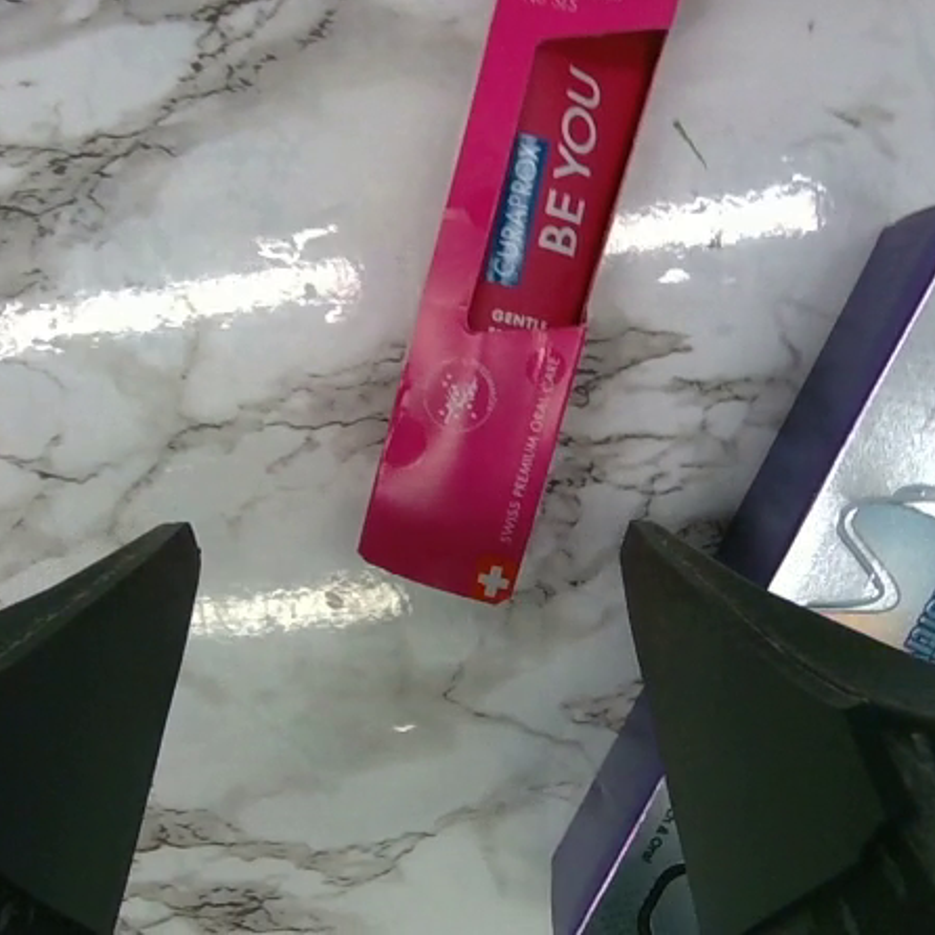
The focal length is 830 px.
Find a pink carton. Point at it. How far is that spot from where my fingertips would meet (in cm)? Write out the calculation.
Where the fingertips would meet: at (405, 545), depth ≈ 14.9 cm
Pink carton: at (585, 11), depth ≈ 16.7 cm
Forward = object depth − fingertip depth = 16.7 − 14.9 = 1.8 cm
Right of the fingertips ≈ 3.6 cm
Down from the fingertips ≈ -10.6 cm
Distance = √(forward² + right² + down²) = √(1.8² + 3.6² + (-10.6)²) = 11.3 cm
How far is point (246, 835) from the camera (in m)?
0.228
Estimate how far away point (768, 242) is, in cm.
20.0
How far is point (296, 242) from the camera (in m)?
0.210
